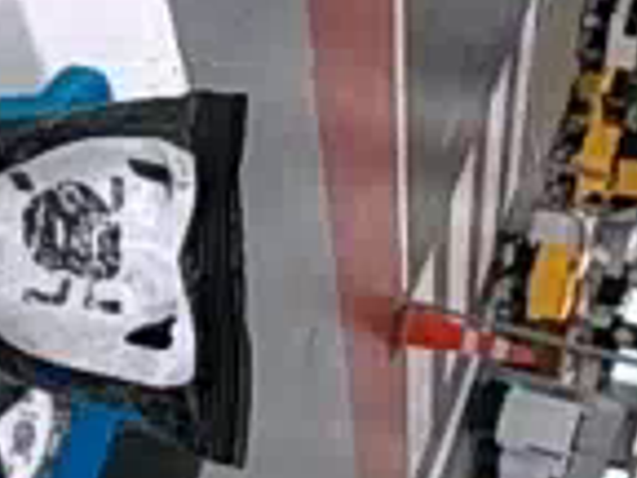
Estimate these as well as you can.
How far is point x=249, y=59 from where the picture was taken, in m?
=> Somewhere near 2.707 m.
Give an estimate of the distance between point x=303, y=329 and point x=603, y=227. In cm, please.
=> 525.7 cm
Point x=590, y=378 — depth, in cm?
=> 807.5 cm.
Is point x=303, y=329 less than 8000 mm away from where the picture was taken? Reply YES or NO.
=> YES.
